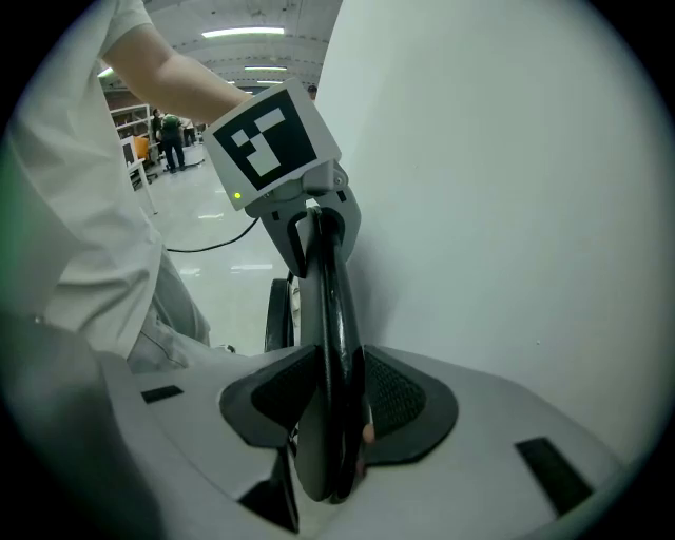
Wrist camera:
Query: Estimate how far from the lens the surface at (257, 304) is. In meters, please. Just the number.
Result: 1.08
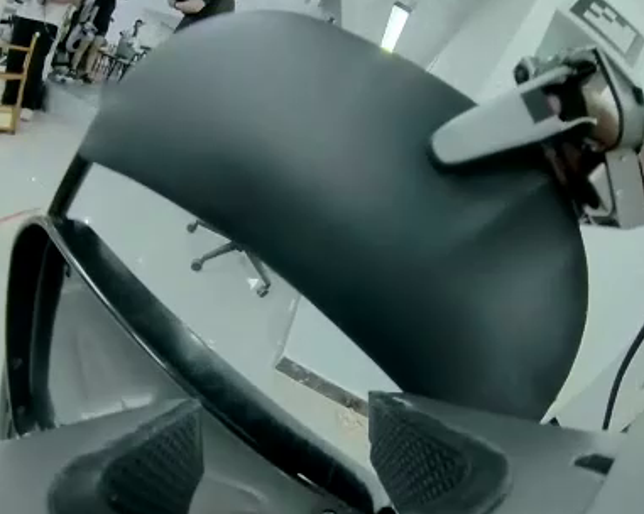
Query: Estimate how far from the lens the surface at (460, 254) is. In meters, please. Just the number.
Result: 0.14
